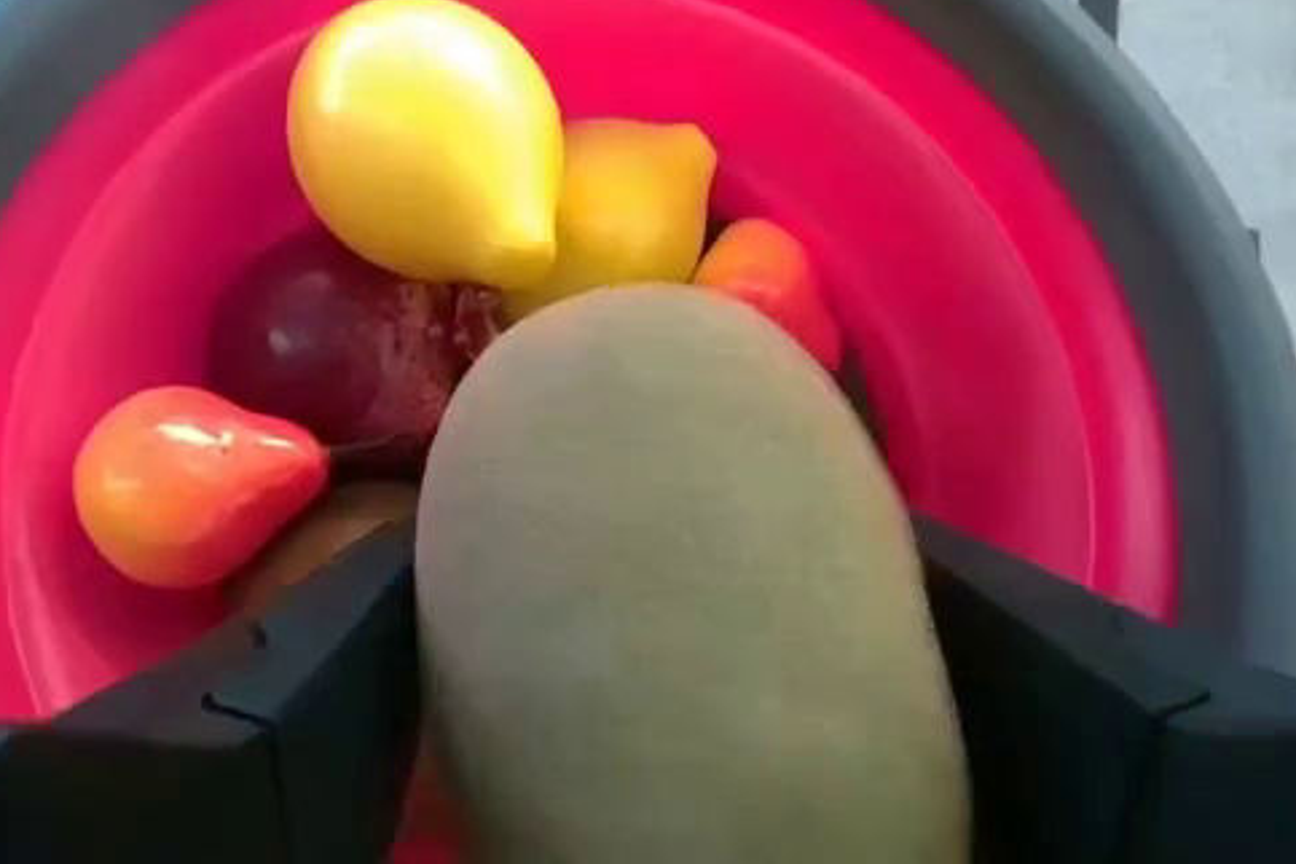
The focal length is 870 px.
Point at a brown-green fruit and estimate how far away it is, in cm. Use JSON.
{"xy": [677, 567], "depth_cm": 6.8}
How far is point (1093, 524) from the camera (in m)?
0.145
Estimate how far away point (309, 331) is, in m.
0.141
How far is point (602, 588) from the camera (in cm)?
6.9
